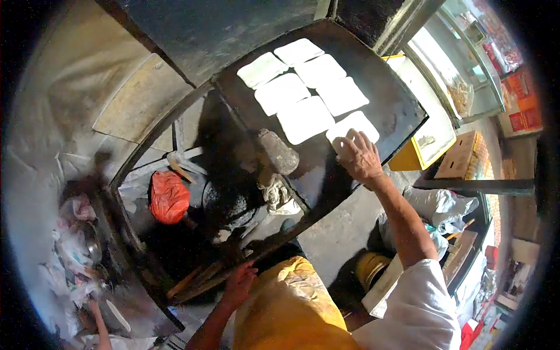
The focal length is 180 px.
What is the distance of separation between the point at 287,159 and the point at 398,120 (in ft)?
1.38

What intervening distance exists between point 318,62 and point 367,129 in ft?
0.92

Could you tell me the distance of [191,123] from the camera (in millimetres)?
742

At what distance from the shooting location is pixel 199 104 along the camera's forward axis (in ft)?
2.17

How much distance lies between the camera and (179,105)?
57.4 cm

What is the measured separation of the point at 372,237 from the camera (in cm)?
115.0

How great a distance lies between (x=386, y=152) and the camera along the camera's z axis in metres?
0.49

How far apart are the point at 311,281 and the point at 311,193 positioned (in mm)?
338

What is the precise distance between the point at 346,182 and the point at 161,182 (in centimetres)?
99.7

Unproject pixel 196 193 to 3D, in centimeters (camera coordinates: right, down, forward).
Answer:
(-51.7, 10.5, 109.9)

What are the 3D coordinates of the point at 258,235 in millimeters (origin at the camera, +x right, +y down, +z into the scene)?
(-117, 383, 1154)

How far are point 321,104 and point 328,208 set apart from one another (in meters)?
0.31

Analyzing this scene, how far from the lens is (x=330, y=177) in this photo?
1.643ft

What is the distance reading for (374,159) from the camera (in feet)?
1.37

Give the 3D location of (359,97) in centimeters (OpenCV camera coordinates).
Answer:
(27.2, -26.1, 49.2)

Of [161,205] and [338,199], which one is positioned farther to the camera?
[161,205]

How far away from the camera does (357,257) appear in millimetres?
1154

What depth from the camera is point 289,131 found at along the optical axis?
0.51 metres

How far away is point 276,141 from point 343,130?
0.21 metres
